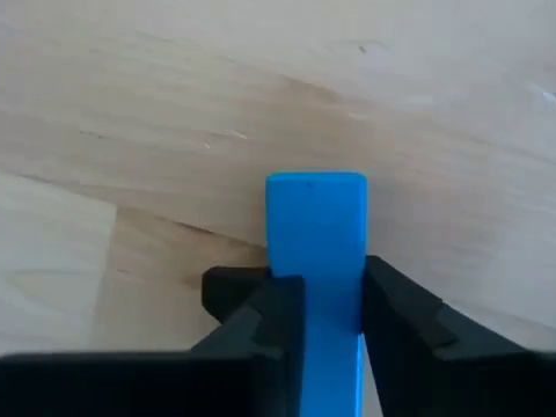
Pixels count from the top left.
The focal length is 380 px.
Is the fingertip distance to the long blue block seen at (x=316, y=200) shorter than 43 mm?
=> Yep.
